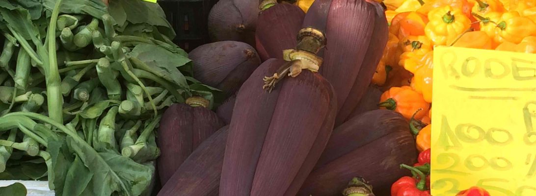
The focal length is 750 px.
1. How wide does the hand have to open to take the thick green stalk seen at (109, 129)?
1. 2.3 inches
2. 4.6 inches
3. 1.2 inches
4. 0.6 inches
4
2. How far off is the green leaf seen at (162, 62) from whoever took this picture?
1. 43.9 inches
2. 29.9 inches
2
